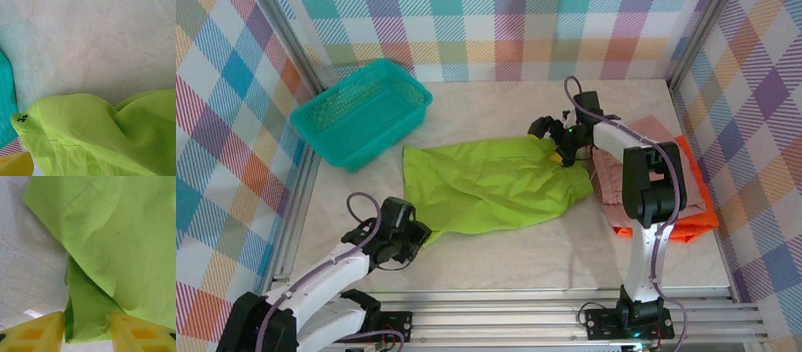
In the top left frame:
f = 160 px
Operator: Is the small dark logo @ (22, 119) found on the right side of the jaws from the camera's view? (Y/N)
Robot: N
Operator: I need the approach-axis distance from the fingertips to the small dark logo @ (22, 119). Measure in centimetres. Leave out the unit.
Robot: 23.2
